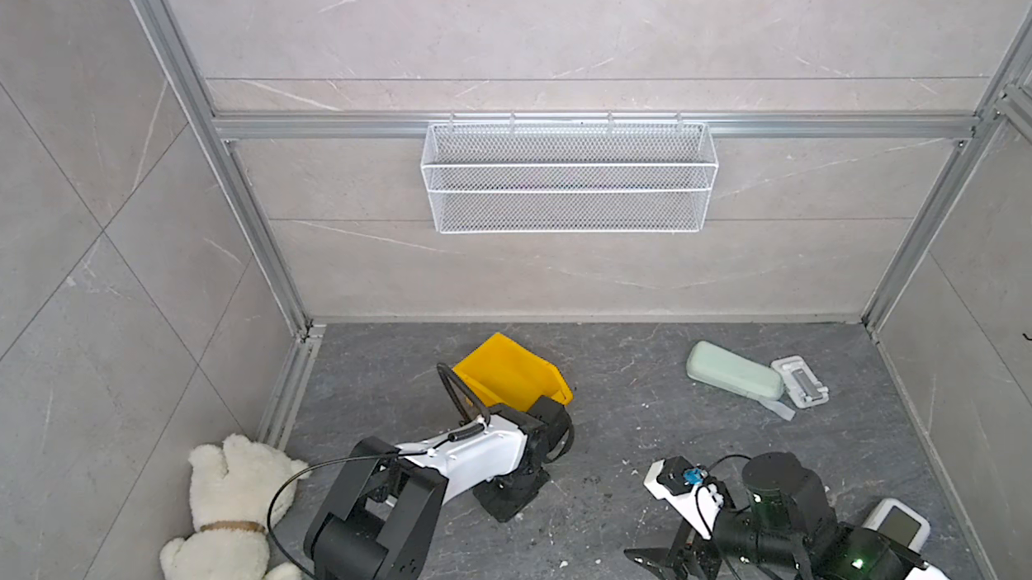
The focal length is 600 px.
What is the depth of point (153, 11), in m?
0.80
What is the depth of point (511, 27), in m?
0.84
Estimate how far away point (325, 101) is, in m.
0.92
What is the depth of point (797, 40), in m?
0.86
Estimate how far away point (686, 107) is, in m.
0.93
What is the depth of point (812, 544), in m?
0.57
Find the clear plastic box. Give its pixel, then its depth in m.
(805, 388), 1.110 m
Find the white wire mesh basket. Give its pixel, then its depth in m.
(468, 187), 0.958 m
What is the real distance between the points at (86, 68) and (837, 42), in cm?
97.9
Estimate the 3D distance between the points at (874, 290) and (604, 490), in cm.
71.2
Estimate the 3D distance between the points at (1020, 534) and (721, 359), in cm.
52.7
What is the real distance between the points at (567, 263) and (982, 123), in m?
0.70
